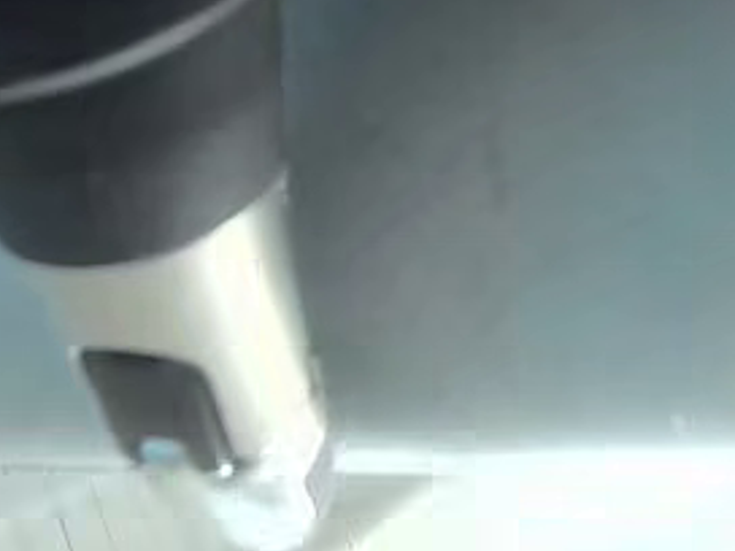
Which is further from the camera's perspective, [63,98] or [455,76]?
[455,76]

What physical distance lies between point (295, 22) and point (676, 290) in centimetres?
4.9

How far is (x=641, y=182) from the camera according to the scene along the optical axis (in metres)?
0.077

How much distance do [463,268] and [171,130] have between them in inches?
1.68

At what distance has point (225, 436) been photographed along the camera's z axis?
8.5cm

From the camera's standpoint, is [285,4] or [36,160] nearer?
[36,160]

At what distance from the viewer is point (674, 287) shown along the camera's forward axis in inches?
3.19

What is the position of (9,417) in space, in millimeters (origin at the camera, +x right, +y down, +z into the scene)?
(-42, 17, 97)

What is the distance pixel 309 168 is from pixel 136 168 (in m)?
0.035

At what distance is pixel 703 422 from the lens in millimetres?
89

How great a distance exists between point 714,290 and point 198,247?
48 millimetres

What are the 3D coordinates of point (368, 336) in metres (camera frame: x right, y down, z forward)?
(0.000, 0.007, 0.099)

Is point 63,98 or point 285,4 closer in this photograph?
point 63,98

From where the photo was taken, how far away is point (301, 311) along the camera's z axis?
0.301 feet

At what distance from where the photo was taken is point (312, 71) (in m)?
0.091

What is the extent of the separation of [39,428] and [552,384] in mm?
60

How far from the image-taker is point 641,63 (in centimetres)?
7.4

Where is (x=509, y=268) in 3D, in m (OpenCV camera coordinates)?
(0.015, -0.001, 0.090)

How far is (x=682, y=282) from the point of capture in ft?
0.263

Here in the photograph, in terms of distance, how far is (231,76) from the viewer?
5.9 cm

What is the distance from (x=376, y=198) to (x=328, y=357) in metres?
0.021
